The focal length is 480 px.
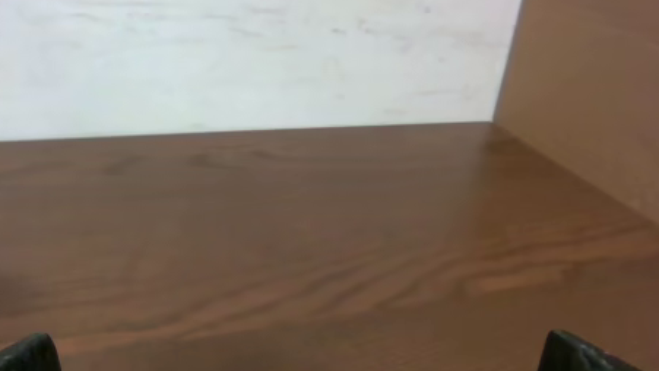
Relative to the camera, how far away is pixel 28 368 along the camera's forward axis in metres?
0.078

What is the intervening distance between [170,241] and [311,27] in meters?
0.317

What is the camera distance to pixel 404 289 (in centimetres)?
35.8

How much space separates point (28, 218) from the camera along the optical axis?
1.284ft

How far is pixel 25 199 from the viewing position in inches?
16.36

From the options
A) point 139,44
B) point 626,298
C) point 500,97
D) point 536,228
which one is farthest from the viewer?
point 500,97

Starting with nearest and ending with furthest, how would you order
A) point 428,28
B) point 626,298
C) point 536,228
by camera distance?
point 626,298
point 536,228
point 428,28

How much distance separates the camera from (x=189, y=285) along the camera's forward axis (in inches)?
13.29

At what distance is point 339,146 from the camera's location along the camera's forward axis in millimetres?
579

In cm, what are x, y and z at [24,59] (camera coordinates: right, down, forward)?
(-32.4, -13.5, 48.2)

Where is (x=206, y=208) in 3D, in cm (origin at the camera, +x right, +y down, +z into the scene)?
(-11.4, 2.1, 43.2)

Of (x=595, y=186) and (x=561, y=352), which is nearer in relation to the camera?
(x=561, y=352)

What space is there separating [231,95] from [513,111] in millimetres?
376

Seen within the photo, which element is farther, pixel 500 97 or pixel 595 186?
pixel 500 97

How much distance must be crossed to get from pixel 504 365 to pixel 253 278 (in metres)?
0.181

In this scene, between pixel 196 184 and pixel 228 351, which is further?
pixel 196 184

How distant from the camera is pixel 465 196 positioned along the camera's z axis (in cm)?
49.9

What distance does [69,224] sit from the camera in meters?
0.391

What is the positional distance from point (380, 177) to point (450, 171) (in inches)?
3.46

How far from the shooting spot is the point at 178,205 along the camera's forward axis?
432mm

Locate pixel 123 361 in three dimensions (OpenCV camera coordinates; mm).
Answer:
(-125, 107, 274)

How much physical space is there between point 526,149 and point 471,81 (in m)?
0.122

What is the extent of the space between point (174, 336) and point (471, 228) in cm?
27.9
